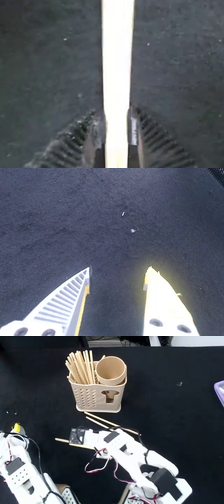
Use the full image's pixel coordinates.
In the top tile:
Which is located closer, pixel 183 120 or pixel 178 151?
pixel 178 151

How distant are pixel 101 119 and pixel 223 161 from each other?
0.069 meters

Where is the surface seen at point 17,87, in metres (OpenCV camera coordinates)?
(-0.040, 0.001, 0.114)

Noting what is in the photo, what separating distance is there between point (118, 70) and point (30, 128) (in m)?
0.048

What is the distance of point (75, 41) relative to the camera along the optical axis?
108mm

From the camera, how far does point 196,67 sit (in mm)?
114

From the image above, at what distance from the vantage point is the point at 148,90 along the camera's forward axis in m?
0.117

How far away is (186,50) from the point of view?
0.111 m

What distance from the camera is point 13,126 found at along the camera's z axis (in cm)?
12.1

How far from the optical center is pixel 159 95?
0.387 ft

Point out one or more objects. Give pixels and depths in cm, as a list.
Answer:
- wooden chopstick (119, 48): 11.0 cm

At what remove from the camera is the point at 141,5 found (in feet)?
0.341

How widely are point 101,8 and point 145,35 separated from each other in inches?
0.82

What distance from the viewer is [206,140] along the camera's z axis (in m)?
0.127

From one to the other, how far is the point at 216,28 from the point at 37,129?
0.091 meters

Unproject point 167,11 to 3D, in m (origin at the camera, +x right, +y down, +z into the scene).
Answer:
(0.023, -0.030, 0.105)
